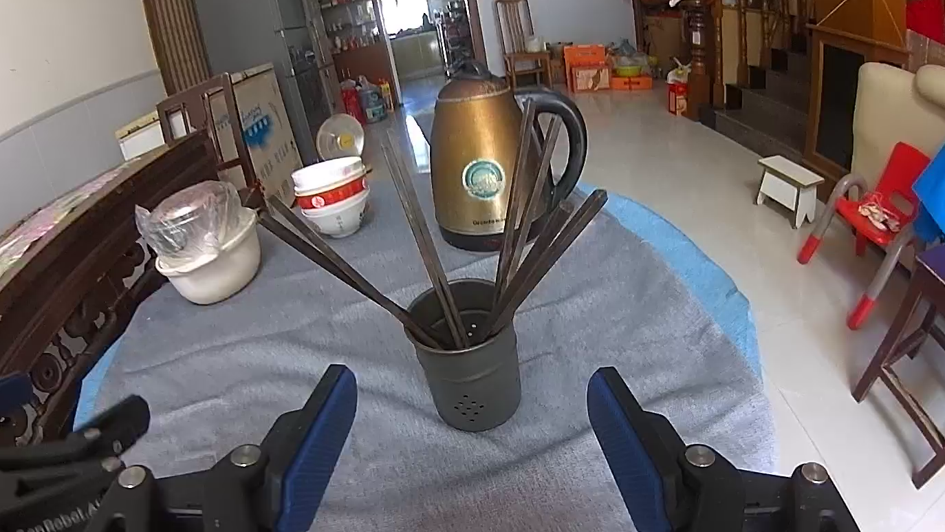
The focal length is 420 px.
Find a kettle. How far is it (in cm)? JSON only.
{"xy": [478, 115], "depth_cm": 48.0}
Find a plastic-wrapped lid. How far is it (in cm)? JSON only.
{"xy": [199, 217], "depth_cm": 49.3}
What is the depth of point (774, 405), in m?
0.824
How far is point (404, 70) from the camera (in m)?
4.515
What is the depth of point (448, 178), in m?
0.524
